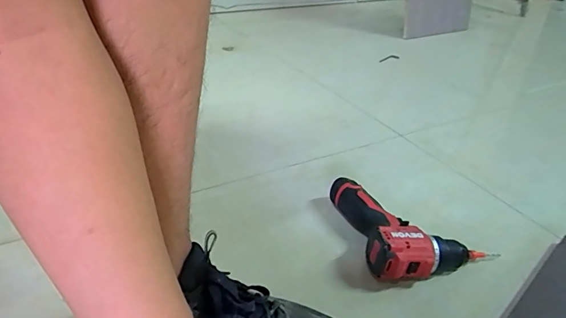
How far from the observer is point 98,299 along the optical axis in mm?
255

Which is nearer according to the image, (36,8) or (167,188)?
(36,8)

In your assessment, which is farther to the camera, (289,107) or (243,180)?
(289,107)

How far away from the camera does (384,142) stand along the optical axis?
0.89 m

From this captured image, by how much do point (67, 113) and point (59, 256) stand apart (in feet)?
0.28

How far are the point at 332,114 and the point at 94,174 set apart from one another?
0.83 meters

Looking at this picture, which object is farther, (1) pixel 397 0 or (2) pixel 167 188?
(1) pixel 397 0

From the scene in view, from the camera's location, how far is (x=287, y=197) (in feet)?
2.25

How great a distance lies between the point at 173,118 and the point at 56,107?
0.334 feet

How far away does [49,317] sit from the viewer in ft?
1.57

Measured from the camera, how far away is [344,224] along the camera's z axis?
2.077ft

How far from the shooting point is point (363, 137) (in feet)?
3.05

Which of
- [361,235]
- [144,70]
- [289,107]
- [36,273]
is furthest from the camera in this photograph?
[289,107]

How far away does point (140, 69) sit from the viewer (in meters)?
0.29

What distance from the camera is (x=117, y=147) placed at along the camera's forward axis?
0.26 meters

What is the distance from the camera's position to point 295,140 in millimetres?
928

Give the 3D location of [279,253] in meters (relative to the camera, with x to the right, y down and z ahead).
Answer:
(-0.005, 0.134, 0.580)

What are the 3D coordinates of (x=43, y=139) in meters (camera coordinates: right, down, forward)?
(-0.135, -0.011, 0.231)

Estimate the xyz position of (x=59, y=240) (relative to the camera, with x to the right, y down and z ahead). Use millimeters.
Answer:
(-133, 48, 244)

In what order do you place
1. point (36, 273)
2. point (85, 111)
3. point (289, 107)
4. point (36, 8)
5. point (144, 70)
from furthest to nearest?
point (289, 107) > point (36, 273) > point (144, 70) > point (85, 111) > point (36, 8)

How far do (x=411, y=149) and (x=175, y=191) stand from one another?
60.7cm

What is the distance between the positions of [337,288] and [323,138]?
471mm

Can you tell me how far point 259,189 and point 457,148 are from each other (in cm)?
43.6
